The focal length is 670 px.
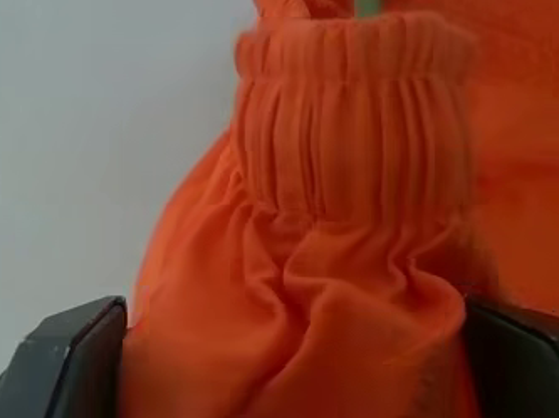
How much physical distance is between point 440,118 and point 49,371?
0.056m

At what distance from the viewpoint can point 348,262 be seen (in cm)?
8.6

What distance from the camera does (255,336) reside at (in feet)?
0.270

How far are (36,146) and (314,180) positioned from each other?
0.243 m

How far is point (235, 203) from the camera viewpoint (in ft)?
0.308

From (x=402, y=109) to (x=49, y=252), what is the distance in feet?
0.762

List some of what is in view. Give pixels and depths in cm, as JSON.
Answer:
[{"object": "bunched fabric", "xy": [363, 388], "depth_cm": 8.0}]

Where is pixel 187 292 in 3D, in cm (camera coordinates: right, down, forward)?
(-1.3, 1.2, 8.9)

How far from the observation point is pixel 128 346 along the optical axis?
8.6 centimetres

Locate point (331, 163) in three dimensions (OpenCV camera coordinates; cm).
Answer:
(0.6, -0.5, 8.5)

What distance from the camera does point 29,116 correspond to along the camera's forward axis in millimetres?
306

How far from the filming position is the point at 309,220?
89mm

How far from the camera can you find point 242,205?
0.304 feet

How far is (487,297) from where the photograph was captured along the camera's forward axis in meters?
0.095

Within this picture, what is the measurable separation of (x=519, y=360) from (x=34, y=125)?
0.271 meters
